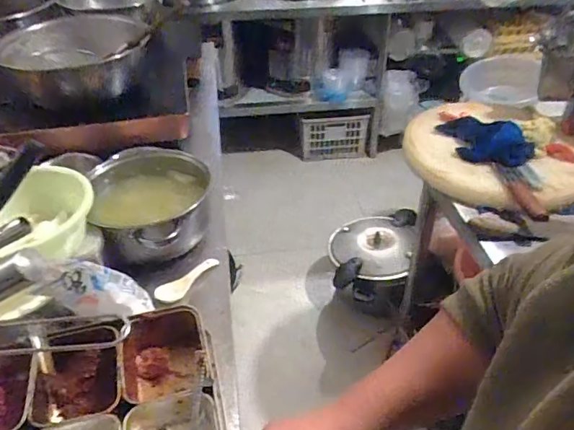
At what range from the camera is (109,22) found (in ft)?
3.94

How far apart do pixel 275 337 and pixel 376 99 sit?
136.3 cm

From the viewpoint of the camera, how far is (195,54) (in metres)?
1.83

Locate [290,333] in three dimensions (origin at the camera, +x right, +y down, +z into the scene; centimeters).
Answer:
(1.1, 40.9, 171.4)

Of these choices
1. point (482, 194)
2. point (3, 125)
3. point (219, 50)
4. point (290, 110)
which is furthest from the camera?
point (290, 110)

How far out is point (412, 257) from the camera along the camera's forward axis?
5.337ft

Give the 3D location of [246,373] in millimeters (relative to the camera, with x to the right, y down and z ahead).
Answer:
(-122, 482, 1513)

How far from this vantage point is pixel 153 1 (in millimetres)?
1580

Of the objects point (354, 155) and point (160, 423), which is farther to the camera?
point (354, 155)

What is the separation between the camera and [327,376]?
160.1 cm

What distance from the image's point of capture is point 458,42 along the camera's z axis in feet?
7.39

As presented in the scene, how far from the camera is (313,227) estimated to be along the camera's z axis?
2.20 m

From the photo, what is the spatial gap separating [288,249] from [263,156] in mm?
612

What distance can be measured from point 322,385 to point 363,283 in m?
0.35

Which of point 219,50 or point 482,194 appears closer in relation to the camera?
point 482,194

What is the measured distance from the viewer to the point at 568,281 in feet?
0.86

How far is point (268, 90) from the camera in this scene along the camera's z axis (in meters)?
2.39

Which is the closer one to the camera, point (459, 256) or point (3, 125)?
point (3, 125)

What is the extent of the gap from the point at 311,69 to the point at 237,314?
1224 mm

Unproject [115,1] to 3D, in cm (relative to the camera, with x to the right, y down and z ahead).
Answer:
(-48.5, -60.1, 140.2)

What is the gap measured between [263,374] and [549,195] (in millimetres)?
967

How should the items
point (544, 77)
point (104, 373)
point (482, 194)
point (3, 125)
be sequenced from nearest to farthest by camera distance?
1. point (104, 373)
2. point (482, 194)
3. point (544, 77)
4. point (3, 125)

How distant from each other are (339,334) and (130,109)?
3.191 ft
